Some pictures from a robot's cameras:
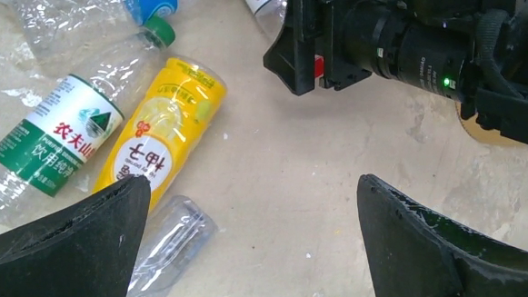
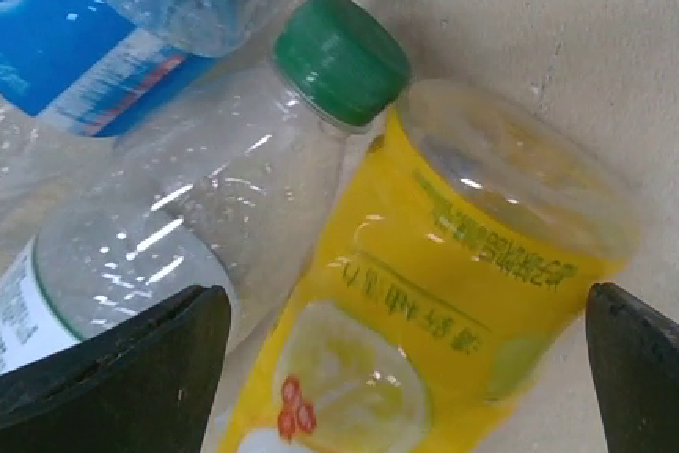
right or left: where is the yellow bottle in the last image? right
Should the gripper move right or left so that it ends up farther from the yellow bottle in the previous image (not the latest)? right
